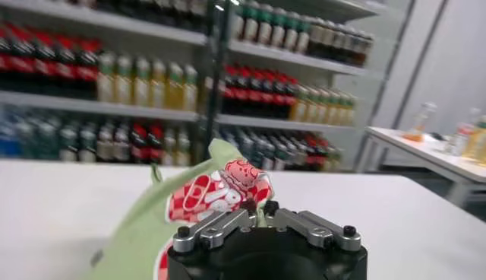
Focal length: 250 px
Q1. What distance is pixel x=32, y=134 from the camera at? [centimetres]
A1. approx. 104.3 cm

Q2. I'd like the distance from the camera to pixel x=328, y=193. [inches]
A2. approx. 22.7 in

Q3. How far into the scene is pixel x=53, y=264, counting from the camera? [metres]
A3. approx. 0.285 m

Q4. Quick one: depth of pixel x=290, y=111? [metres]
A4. approx. 1.427 m

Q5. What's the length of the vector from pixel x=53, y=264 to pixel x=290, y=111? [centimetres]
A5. approx. 128.3 cm

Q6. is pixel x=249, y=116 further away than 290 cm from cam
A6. no

